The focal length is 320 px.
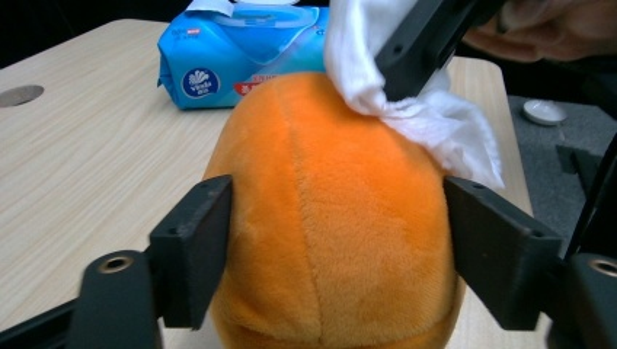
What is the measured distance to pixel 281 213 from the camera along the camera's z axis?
0.255ft

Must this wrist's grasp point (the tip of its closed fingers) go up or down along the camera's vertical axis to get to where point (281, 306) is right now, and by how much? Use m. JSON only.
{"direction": "down", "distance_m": 0.024}

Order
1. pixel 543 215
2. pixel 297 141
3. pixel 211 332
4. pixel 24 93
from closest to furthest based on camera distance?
pixel 297 141 → pixel 211 332 → pixel 24 93 → pixel 543 215

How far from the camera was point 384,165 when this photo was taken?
0.080 m

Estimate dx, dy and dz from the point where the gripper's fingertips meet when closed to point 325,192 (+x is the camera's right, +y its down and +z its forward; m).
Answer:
(-0.005, -0.003, -0.037)

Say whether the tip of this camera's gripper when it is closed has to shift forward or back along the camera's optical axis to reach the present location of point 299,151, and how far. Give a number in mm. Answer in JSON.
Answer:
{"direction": "back", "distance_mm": 23}

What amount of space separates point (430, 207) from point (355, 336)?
0.037 m

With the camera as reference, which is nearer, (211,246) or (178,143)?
(211,246)

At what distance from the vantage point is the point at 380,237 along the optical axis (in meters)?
0.077

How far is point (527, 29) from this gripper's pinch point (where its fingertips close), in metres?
0.138

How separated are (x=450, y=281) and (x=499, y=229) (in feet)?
0.069

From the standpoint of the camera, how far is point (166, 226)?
6.6cm

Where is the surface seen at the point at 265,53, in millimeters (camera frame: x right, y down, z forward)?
(-39, -111, 289)

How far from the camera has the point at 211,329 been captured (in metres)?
0.171

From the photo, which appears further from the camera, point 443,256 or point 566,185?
point 566,185

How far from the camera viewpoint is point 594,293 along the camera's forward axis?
55mm

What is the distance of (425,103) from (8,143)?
366 millimetres

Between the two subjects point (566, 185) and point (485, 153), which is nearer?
point (485, 153)

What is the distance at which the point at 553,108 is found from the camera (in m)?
1.364

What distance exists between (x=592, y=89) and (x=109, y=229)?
0.418 meters

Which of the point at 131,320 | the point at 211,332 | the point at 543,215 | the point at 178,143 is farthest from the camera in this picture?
the point at 543,215

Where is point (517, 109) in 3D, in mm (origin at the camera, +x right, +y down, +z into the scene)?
(957, -298, 1436)

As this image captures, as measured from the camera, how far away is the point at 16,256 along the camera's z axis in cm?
20.4

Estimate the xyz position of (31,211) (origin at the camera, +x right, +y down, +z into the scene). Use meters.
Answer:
(-0.204, 0.027, 0.231)

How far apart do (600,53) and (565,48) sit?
0.084 feet

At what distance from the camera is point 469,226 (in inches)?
3.20

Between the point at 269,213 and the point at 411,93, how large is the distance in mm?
64
